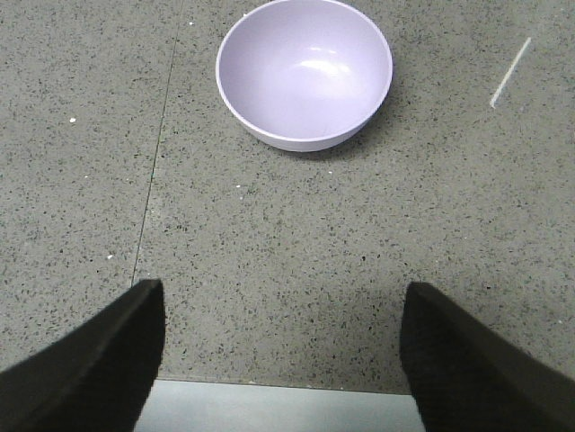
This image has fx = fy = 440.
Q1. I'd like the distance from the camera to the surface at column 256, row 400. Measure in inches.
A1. 12.0 inches

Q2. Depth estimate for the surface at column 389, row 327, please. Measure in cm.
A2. 32.2 centimetres

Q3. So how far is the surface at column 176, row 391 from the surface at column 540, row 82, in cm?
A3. 38.9 centimetres

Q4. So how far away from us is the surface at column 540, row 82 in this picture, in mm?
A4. 396 millimetres

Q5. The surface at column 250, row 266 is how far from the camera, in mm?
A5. 342 millimetres

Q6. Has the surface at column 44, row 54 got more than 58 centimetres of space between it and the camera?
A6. No

